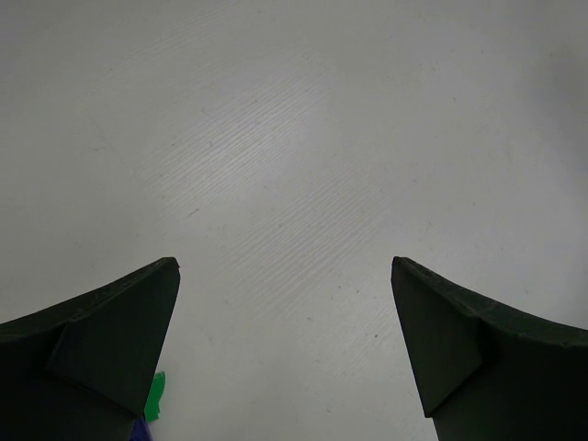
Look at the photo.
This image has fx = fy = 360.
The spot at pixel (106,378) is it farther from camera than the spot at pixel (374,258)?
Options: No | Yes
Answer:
No
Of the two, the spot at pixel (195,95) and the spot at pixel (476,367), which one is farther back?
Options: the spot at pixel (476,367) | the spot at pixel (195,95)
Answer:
the spot at pixel (195,95)
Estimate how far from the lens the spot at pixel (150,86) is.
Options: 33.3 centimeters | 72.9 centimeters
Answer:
33.3 centimeters
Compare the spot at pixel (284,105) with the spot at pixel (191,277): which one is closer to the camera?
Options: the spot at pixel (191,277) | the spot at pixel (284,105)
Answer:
the spot at pixel (191,277)
